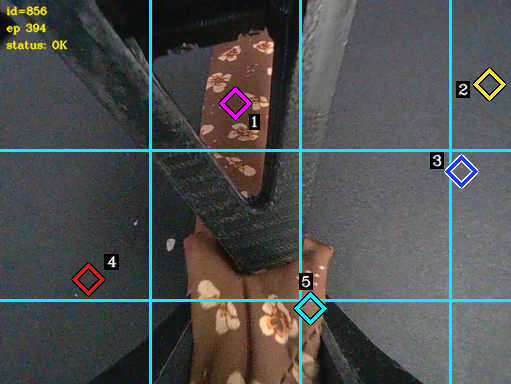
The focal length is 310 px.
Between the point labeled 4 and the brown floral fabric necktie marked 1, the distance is 3.3 inches.
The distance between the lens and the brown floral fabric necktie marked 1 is 4.5 inches.
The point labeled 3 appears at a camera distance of 4.4 inches.
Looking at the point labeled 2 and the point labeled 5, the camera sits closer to the point labeled 5.
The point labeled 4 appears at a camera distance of 4.4 inches.
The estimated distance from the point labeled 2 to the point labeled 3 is 1.8 inches.
